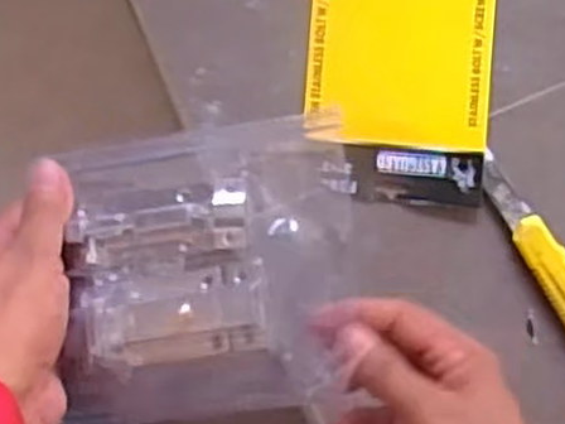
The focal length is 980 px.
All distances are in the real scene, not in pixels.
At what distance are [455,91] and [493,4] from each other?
0.218 ft

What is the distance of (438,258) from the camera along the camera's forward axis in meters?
0.646

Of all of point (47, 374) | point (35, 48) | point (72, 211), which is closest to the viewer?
point (47, 374)

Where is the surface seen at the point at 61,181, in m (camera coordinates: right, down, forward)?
(-0.111, -0.016, 0.511)

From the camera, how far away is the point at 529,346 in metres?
0.661

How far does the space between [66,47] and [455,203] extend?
34.8 centimetres

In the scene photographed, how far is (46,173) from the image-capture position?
0.509 metres

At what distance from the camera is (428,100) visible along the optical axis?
0.644m

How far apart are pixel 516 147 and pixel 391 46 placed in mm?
111

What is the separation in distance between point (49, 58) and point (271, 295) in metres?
0.393

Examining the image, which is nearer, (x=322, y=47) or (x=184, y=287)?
(x=184, y=287)

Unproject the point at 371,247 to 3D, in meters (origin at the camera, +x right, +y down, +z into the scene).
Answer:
(0.058, 0.023, 0.640)

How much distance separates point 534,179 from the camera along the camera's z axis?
662mm

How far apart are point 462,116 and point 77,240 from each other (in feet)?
0.899

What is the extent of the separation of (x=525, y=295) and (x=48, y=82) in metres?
0.410

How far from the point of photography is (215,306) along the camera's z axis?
0.481 m

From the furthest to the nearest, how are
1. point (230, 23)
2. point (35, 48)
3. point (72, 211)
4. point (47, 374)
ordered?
1. point (35, 48)
2. point (230, 23)
3. point (72, 211)
4. point (47, 374)

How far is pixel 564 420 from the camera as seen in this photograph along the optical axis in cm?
66.9

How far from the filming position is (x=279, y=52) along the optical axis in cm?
63.9

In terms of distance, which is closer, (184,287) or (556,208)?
(184,287)

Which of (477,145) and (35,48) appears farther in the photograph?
(35,48)

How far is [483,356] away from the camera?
0.460 meters

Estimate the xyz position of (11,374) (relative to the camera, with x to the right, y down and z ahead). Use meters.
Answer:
(-0.114, 0.069, 0.435)
